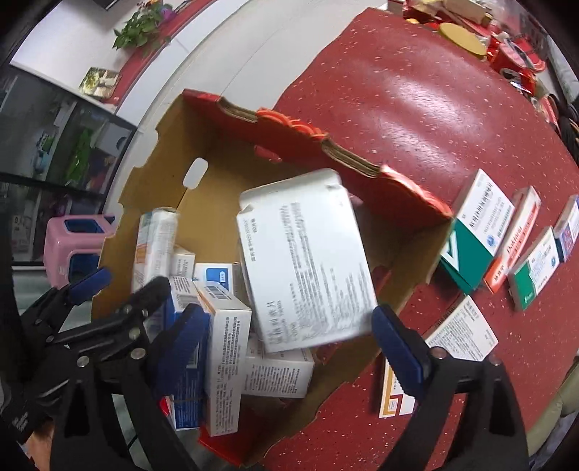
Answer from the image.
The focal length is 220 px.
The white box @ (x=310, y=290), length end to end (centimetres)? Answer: 10.7 cm.
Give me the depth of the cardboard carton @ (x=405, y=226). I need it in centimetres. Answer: 18.8 cm.
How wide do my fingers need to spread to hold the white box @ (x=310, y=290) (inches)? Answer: 2.9 in.
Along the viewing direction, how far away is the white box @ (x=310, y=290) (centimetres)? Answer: 13.2 cm.
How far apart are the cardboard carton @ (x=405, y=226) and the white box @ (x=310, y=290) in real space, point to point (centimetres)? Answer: 12.0 cm.
